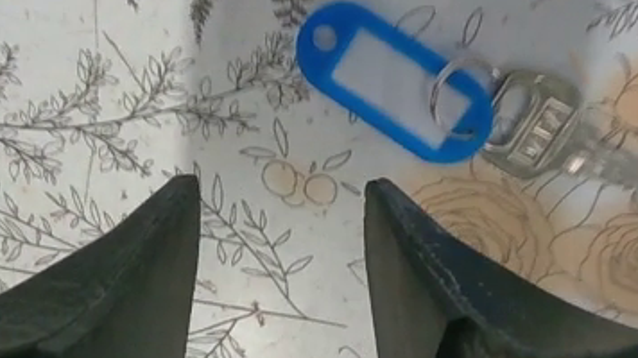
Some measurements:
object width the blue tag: 2.2 centimeters
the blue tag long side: 4.9 centimeters
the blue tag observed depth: 16.2 centimeters
